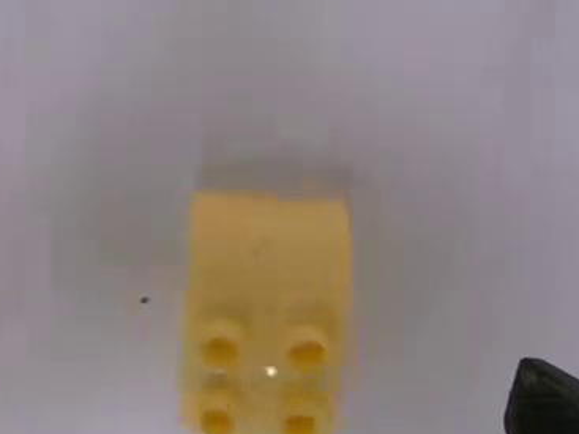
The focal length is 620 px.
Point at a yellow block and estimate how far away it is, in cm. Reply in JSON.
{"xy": [270, 283], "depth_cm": 12.0}
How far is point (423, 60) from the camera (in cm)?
12.8
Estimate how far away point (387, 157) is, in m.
0.135
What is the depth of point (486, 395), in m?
0.152
